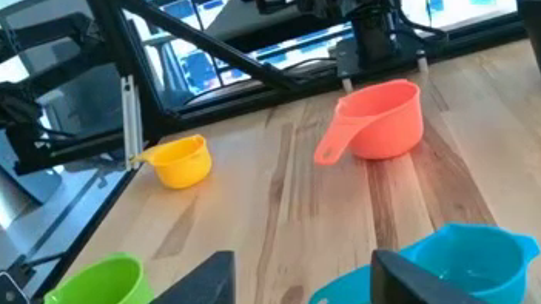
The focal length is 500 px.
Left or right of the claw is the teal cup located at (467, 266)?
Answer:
right
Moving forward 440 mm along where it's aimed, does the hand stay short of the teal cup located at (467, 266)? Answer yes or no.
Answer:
no
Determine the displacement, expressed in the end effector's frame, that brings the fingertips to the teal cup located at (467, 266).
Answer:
118 mm to the right, then 103 mm down, then 181 mm forward
